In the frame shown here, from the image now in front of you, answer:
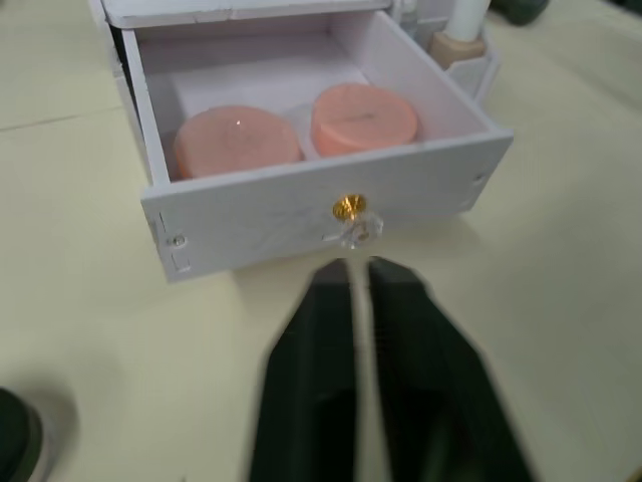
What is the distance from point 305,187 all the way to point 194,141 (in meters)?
0.062

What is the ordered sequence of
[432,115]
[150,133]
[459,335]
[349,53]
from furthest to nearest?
[349,53] > [432,115] > [150,133] > [459,335]

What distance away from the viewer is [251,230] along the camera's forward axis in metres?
0.147

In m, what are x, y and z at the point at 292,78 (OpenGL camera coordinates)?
(-0.017, 0.095, -0.235)

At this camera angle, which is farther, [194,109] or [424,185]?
[194,109]

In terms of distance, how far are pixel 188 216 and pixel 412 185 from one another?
0.294ft

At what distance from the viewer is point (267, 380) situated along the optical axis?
2.51 inches

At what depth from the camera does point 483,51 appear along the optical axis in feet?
1.007

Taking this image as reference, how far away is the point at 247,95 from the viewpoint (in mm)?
220

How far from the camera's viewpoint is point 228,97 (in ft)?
0.714

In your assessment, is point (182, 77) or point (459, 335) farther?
point (182, 77)

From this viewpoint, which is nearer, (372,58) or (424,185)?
(424,185)

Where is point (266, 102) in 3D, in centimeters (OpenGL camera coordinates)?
(-3.0, 7.5, -21.9)

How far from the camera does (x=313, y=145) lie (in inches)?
7.95

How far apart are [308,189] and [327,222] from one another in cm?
2.3

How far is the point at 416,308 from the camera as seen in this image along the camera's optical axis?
0.074 m

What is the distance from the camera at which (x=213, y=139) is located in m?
0.172

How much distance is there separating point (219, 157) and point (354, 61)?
0.442ft

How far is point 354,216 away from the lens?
0.504 ft

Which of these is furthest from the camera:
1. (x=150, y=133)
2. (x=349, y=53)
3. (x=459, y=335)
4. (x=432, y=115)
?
(x=349, y=53)

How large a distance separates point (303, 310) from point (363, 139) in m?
0.127

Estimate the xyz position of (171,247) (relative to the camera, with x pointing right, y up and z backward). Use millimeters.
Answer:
(-53, -3, -139)

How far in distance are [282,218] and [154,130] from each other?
5.5 cm
